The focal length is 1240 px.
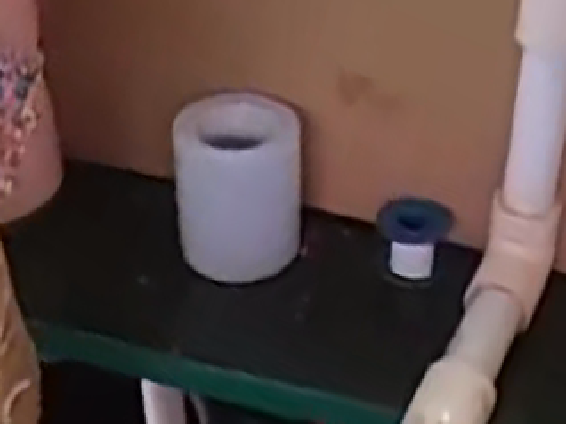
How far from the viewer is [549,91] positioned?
43.5cm

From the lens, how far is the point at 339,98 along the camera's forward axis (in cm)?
49.9

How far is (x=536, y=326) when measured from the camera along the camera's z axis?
0.48 meters

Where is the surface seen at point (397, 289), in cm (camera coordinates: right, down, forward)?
(4.8, 3.2, 51.6)

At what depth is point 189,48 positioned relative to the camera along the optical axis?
0.51m

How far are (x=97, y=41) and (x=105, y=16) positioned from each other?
0.01 m

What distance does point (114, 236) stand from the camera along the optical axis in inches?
20.40

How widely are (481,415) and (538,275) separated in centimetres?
7.4

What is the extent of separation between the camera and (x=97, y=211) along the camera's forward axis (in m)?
0.53

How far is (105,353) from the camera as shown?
48.4 centimetres

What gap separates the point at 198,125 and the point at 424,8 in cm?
10.0

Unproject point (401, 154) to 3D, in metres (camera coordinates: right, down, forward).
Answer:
(0.048, -0.024, 0.505)

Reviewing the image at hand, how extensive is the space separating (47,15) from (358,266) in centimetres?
16.6

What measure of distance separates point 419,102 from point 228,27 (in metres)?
0.08

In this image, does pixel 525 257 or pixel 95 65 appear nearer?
pixel 525 257

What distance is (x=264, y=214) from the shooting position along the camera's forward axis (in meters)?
0.49

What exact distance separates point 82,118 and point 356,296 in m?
0.14

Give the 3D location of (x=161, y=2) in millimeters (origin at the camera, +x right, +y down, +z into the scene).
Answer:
(-49, -85, 500)

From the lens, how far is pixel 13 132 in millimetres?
323
